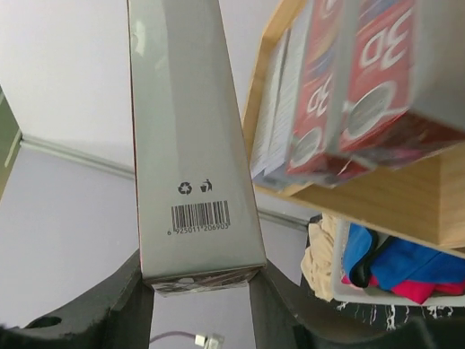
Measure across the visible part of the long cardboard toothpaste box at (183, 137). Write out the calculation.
True size ≈ 3.8 cm
Endpoints: (133, 141), (242, 133)
Size in the image = sqrt((242 - 133)^2 + (141 - 133)^2) = 109 px
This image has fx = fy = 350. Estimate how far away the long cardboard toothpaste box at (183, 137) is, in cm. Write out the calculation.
Depth = focal length * true size / size in the image = 350 * 3.8 / 109 = 12.2 cm
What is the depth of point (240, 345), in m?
1.086
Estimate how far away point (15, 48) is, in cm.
65.0
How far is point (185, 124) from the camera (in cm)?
12.4
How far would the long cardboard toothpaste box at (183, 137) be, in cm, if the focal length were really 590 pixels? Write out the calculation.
Depth = focal length * true size / size in the image = 590 * 3.8 / 109 = 20.6 cm
